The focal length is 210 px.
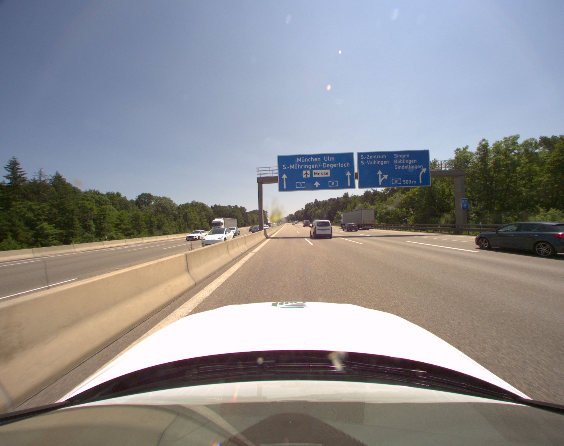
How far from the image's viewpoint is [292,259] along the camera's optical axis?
875cm

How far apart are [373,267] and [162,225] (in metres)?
81.3

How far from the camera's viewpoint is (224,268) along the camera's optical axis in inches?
285

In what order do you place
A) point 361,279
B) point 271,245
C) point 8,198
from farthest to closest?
point 8,198 > point 271,245 > point 361,279

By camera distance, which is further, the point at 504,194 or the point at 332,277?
the point at 504,194

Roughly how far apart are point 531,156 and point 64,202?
85.9m

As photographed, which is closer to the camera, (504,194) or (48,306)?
(48,306)

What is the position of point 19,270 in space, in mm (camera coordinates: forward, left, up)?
(11474, 14474, -2633)

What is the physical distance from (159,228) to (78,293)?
8337 centimetres

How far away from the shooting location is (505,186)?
28.7 m

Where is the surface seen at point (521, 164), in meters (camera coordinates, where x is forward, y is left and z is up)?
(25.19, -28.06, 6.69)

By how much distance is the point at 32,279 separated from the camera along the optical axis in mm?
8471

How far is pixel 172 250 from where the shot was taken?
17.6 metres

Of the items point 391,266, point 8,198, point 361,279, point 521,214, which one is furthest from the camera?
point 8,198

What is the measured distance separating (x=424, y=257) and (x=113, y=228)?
79139 mm

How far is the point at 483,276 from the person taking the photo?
18.5 ft

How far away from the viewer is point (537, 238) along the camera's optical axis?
8766 mm

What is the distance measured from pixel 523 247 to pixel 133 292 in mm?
14223

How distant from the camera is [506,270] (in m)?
6.29

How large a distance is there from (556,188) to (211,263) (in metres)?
38.0

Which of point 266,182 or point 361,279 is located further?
point 266,182

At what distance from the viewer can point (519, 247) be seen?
9.39m

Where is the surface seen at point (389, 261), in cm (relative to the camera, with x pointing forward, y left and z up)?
(801, -393, -149)
